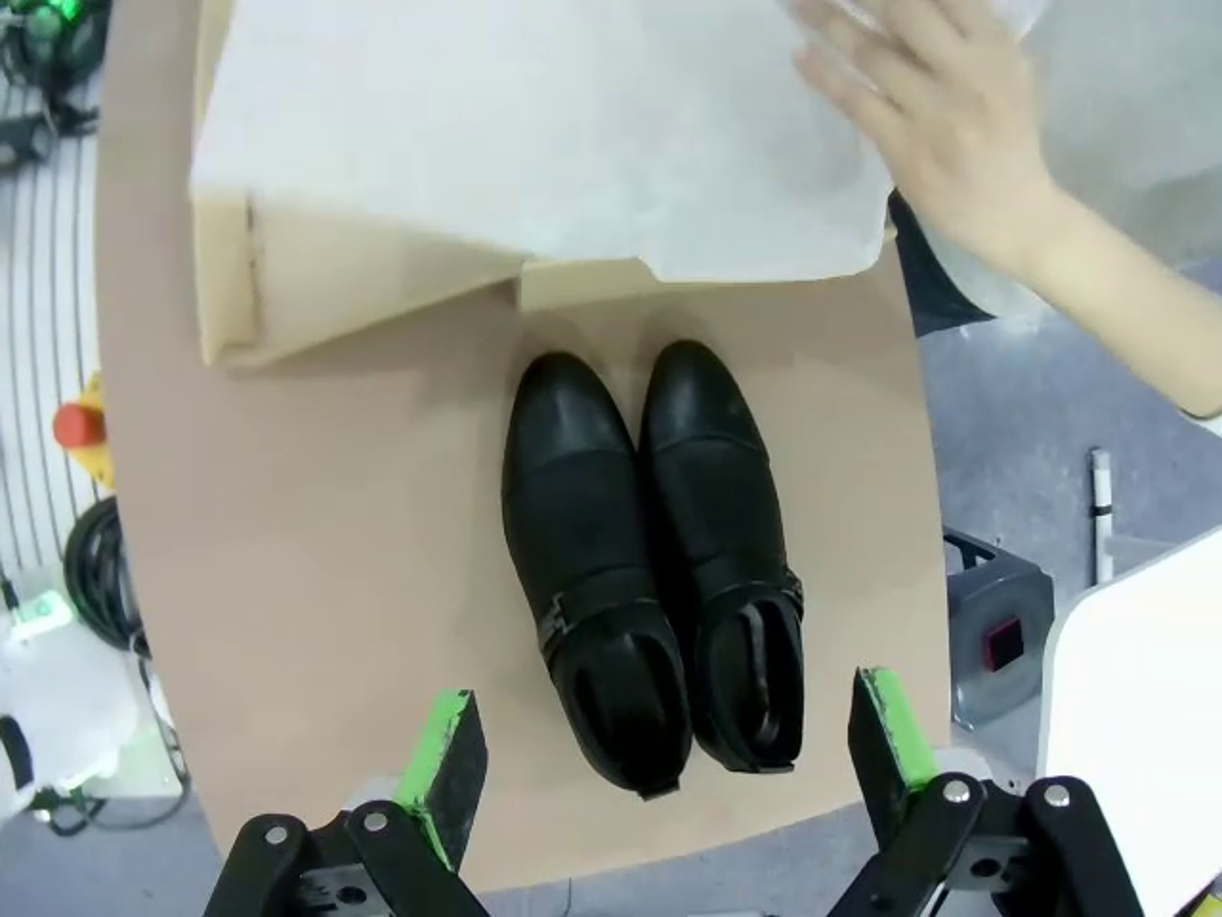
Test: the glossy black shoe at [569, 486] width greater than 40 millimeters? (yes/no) Yes
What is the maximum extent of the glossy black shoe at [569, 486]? 255 millimeters
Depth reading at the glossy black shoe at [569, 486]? 387 millimeters
